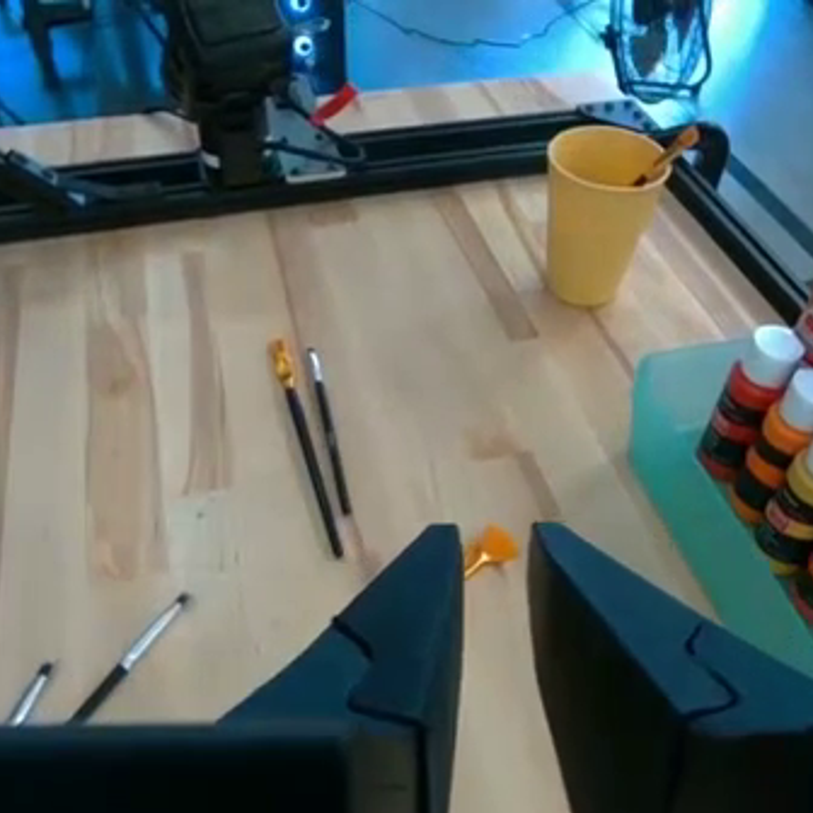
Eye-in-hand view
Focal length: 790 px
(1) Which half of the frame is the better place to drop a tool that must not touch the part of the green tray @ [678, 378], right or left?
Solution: left
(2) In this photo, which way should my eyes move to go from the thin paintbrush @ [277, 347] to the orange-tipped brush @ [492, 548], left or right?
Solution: right
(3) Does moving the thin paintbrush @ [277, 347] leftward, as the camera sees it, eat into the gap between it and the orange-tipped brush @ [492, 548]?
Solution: no
